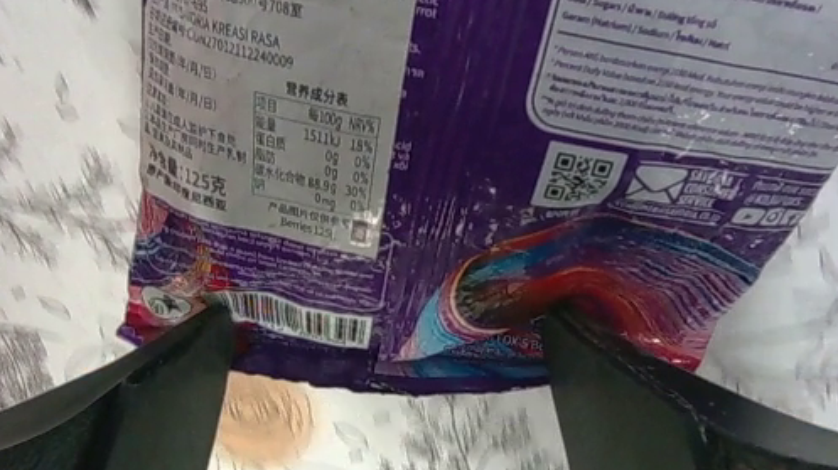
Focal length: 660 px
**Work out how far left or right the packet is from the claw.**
Maybe 0.016 m right.

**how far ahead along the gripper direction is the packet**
Still 0.009 m.

